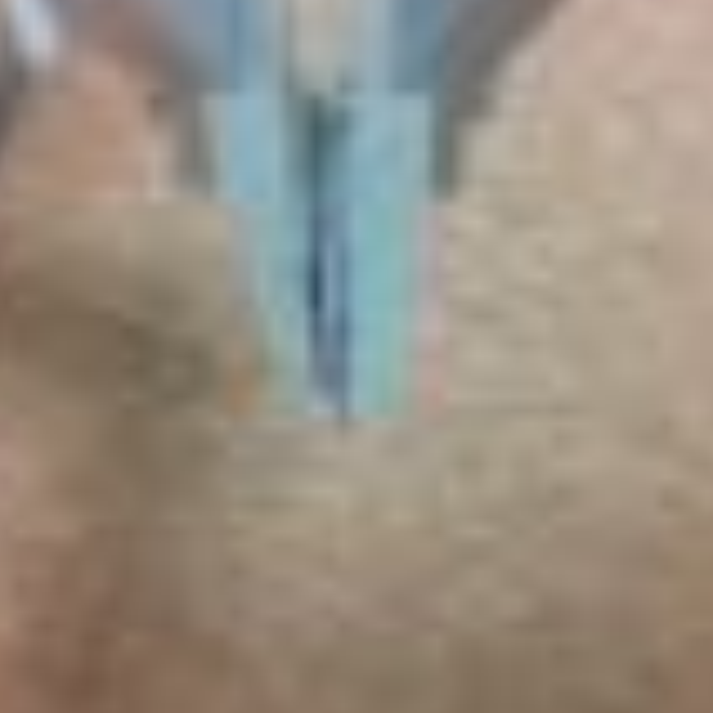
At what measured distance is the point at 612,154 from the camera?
338 millimetres

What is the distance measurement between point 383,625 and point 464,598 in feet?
0.054

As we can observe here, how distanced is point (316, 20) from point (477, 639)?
177 mm

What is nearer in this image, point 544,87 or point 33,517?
point 33,517

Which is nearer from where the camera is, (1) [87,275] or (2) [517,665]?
(2) [517,665]

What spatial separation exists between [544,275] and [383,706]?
0.107m

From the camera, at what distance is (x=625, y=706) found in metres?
0.261

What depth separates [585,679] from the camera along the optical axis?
264mm

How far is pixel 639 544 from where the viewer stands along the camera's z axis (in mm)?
279

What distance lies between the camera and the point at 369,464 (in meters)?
0.295

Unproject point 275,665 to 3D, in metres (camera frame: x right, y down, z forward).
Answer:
(-0.015, 0.059, 0.271)

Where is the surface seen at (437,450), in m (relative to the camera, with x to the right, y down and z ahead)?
(0.017, 0.020, 0.295)

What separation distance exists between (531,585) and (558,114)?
0.419ft

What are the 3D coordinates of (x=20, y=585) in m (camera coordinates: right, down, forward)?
(-0.067, 0.046, 0.287)

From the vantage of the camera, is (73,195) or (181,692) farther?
(73,195)

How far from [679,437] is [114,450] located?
0.119 m

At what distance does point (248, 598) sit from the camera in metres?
0.280

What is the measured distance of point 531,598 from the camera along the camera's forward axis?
0.274 metres

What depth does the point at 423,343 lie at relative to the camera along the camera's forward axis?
31.1 cm

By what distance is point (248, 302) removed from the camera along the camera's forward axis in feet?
1.056

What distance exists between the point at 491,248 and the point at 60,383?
0.102m
